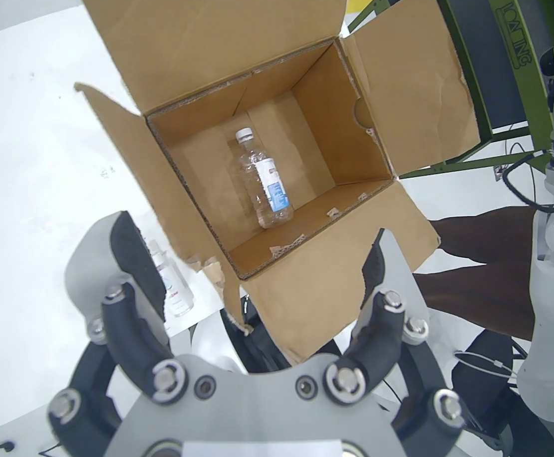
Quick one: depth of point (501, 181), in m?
The depth is 1.813 m.
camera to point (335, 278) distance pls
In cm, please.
Its depth is about 33.0 cm.
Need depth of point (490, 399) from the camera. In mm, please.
The camera is 1210 mm from point (490, 399).
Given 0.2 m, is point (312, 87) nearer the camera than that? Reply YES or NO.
NO.
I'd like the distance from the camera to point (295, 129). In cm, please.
Maybe 48.7 cm.
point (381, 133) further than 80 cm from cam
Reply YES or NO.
NO.
